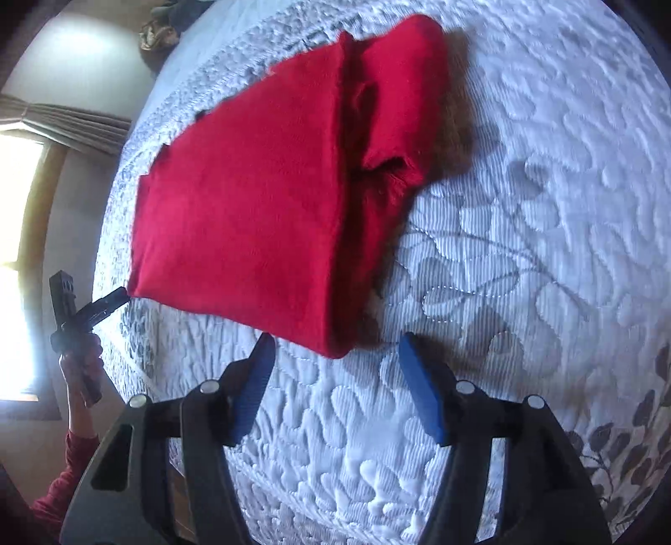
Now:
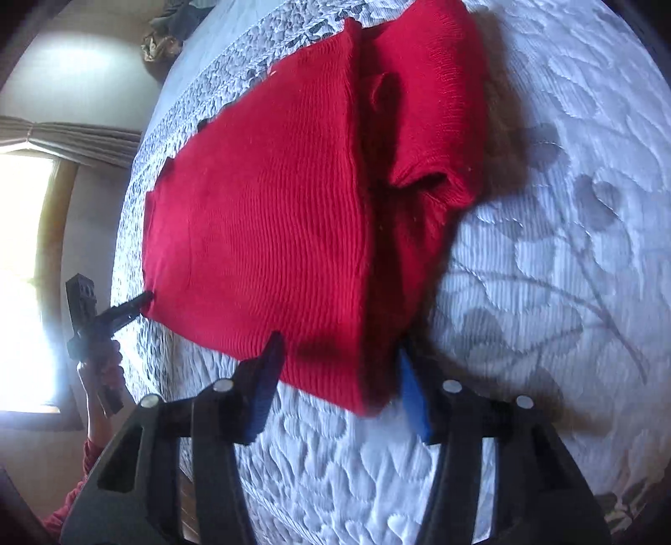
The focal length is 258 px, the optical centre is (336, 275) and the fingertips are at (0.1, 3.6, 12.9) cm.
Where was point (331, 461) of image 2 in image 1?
[307, 408]
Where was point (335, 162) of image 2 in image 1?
[322, 151]
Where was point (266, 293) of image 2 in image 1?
[255, 259]
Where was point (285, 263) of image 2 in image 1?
[273, 234]
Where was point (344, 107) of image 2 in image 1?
[332, 108]
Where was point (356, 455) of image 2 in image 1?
[328, 400]
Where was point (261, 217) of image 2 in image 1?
[253, 196]
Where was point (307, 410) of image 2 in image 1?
[286, 359]
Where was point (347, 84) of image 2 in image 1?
[335, 90]
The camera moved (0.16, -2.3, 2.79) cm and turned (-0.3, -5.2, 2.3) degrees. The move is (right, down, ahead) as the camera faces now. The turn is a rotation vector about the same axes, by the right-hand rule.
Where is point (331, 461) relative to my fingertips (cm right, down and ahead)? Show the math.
Same point in image 1: (307, 408)
Lens distortion: too large to triangulate
Depth ≈ 11.9 cm
Right of the camera ≈ -0.3 cm
Down from the camera ≈ 10.6 cm
From the fingertips = (right, down, depth) − fingertips = (-0.3, 10.6, 11.9) − (0.1, 3.6, 12.9) = (-0.4, 7.0, -1.0) cm
Would the fingertips close on that exact spot? no
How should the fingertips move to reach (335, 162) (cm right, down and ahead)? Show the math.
Same point in image 1: (322, 151)
Lens distortion: too large to triangulate
Depth ≈ 11.8 cm
Right of the camera ≈ 0.0 cm
Down from the camera ≈ -5.6 cm
From the fingertips = (right, down, depth) − fingertips = (0.0, -5.6, 11.8) − (0.1, 3.6, 12.9) = (-0.1, -9.2, -1.1) cm
Would the fingertips close on that exact spot? no
